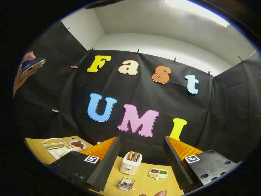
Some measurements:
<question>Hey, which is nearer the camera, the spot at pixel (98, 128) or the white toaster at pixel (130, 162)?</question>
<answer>white toaster at pixel (130, 162)</answer>
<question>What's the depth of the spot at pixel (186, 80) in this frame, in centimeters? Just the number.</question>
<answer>81.9</answer>
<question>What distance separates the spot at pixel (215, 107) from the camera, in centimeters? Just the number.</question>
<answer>63.7</answer>
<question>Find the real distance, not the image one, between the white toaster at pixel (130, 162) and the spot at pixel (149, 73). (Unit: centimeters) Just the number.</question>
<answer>93.5</answer>
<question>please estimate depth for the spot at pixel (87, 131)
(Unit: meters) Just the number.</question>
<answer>0.846</answer>
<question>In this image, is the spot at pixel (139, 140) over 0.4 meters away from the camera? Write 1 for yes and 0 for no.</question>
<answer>1</answer>
